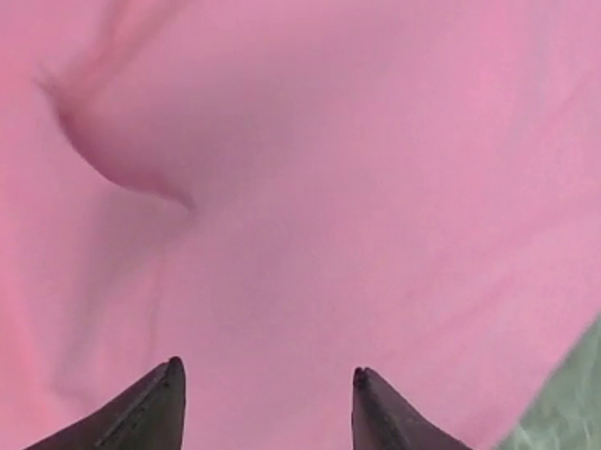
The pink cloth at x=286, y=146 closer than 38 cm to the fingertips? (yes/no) yes
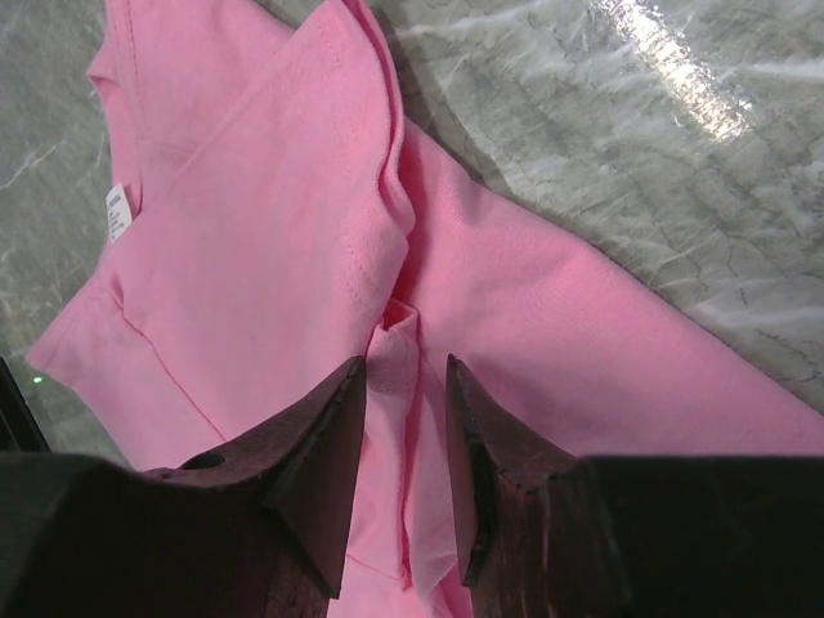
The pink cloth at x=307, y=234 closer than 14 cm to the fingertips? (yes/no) yes
